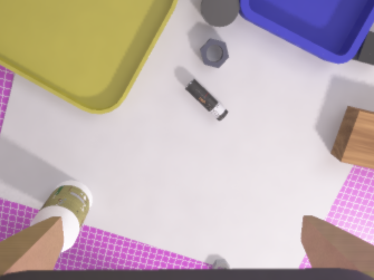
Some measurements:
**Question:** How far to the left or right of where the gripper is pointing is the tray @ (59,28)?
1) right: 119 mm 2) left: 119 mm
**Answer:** 2

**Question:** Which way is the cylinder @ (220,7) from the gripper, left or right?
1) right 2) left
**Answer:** 1

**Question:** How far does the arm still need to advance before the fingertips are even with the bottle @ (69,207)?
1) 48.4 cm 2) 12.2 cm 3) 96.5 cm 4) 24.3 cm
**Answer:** 4

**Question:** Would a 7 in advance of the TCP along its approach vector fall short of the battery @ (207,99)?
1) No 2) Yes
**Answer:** 2

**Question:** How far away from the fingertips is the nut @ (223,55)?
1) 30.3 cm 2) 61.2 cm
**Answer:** 1

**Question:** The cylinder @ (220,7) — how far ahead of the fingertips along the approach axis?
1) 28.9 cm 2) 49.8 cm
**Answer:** 1

